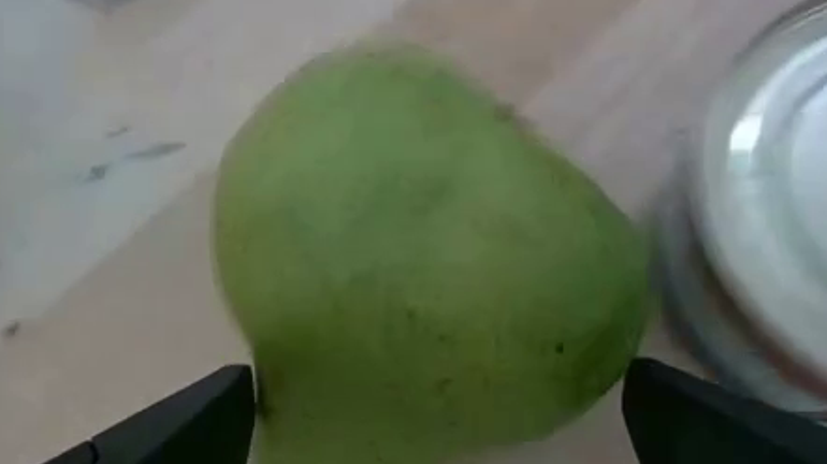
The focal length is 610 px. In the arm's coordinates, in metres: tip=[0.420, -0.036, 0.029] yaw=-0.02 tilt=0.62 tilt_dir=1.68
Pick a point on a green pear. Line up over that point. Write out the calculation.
Green pear: pixel (421, 279)
Where the gripper would land: (435, 381)
Gap right in the image ≈ -0.002 m
Gap up in the image ≈ 0.017 m
Image right, in the arm's axes = (cos(yaw), sin(yaw)) = (cos(-0.02), sin(-0.02)) = (1.000, -0.020)
Image up, in the arm's axes = (-sin(yaw), cos(yaw)) = (0.020, 1.000)
Move = gap right * image right + gap up * image up = -0.002 * (1.000, -0.020) + 0.017 * (0.020, 1.000) = (-0.002, 0.017) m
Target = tip + move = (0.420, -0.036) + (-0.002, 0.017) = (0.418, -0.019) m
Length of the move = sqrt((-0.002)^2 + 0.017^2) = 0.017 m
Lined up before moving (within 0.02 m)? 0.017 < 0.02, so yes
